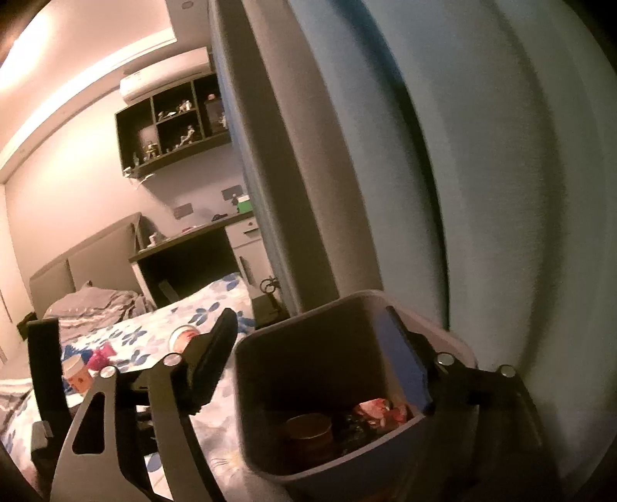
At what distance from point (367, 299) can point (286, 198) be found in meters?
0.23

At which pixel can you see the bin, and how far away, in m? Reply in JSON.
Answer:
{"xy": [308, 347], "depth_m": 0.344}

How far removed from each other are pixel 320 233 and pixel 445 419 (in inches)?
15.01

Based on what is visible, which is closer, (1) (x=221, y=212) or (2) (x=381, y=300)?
(2) (x=381, y=300)

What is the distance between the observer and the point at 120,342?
46.9cm

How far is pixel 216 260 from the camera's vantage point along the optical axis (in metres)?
1.59

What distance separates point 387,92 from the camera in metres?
0.18

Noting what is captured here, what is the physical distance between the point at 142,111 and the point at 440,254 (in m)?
2.22

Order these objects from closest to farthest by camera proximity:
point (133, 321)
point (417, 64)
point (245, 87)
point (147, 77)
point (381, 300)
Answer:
1. point (417, 64)
2. point (381, 300)
3. point (245, 87)
4. point (133, 321)
5. point (147, 77)

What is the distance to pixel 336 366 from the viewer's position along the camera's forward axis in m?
0.36

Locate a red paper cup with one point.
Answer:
(308, 429)

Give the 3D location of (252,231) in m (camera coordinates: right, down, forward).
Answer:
(-0.349, -0.131, 1.449)

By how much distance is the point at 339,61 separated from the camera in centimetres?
20.3

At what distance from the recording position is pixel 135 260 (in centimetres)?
126.7

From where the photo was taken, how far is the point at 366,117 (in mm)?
215

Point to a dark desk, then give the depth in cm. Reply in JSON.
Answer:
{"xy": [184, 266], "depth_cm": 160.8}

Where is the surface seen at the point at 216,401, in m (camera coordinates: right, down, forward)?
(-0.121, 0.197, 0.254)

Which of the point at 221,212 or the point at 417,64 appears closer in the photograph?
the point at 417,64

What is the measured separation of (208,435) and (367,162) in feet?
1.21

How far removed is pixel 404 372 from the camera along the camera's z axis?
82mm
